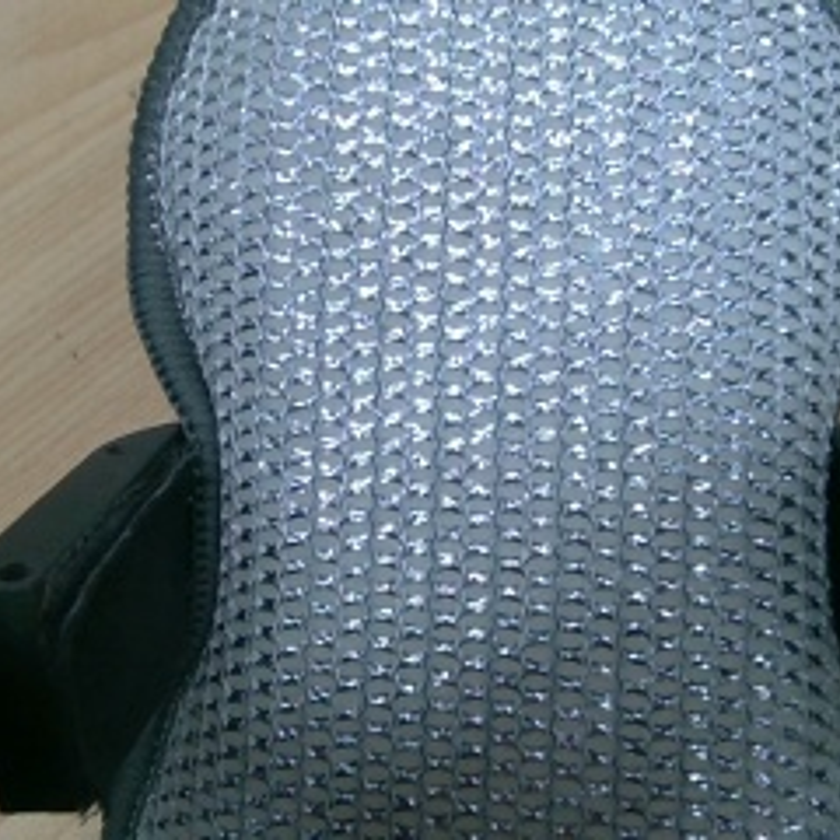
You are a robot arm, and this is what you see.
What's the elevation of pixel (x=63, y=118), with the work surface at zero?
0 mm
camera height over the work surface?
147 mm
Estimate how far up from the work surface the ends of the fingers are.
33 mm
